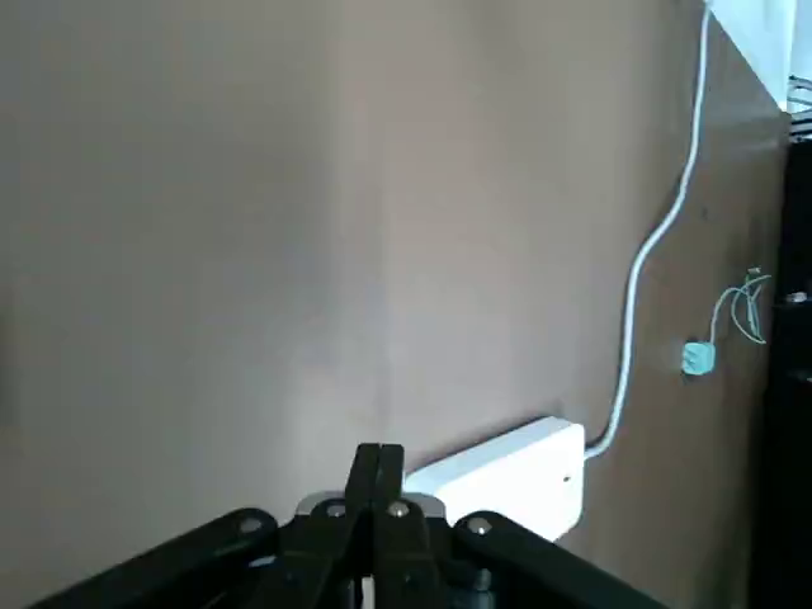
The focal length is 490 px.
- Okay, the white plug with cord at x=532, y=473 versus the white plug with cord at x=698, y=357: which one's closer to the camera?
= white plug with cord at x=532, y=473
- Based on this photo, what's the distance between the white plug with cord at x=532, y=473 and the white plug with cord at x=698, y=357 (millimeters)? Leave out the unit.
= 434
